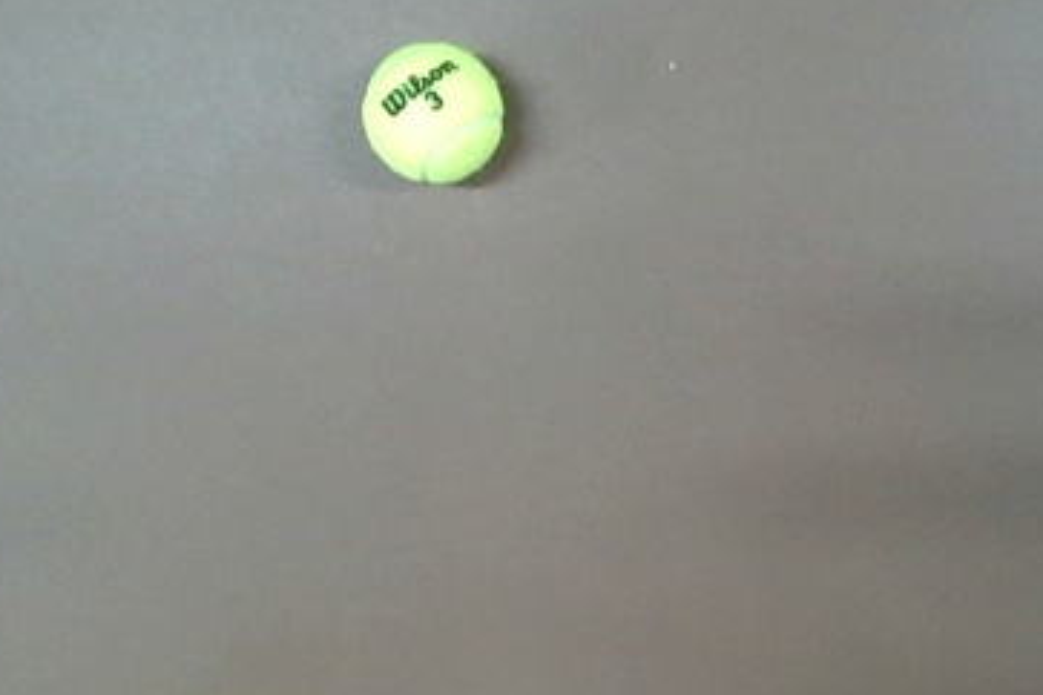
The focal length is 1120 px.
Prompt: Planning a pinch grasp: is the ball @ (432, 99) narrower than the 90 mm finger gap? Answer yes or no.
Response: yes

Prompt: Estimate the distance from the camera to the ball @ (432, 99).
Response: Depth: 524 mm.

